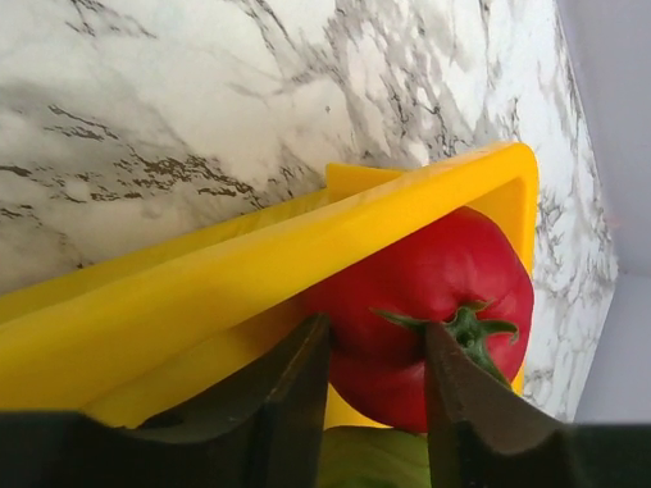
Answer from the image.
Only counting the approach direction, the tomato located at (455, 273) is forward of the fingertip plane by 0.9 cm.
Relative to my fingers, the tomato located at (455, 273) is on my right.
